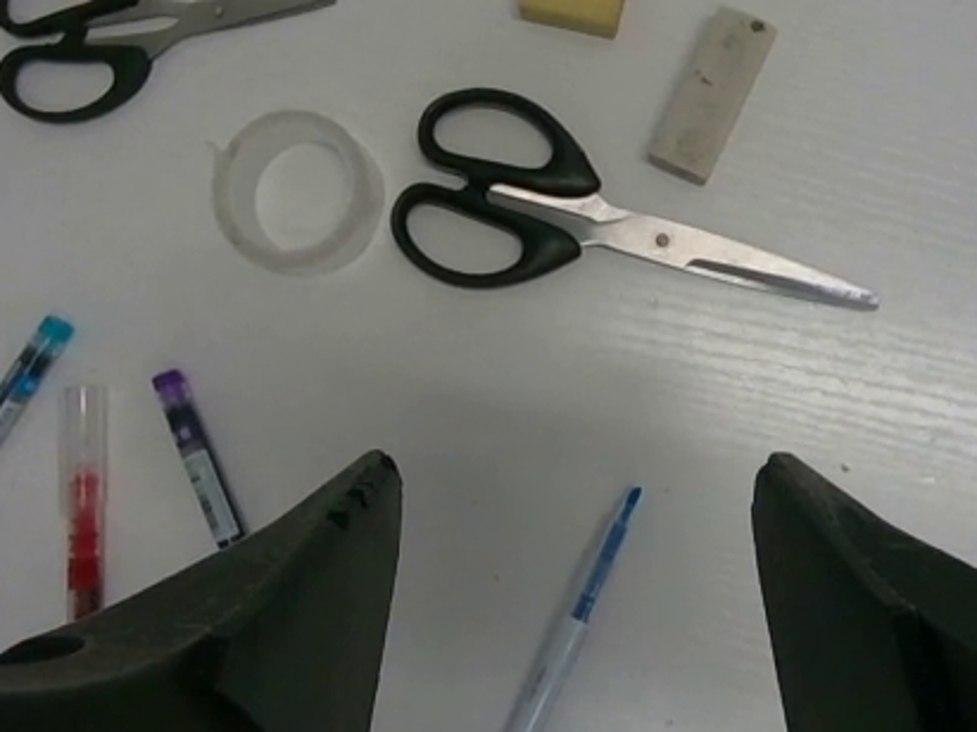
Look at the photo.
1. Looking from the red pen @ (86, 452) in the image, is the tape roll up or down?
up
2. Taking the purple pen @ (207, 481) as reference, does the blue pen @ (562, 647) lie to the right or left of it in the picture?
right
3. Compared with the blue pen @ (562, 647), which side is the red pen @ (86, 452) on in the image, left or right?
left
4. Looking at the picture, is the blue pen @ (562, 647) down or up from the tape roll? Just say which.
down
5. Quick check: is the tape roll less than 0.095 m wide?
yes
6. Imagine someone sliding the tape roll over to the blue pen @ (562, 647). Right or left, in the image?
right
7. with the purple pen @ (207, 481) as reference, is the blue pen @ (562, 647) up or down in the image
down
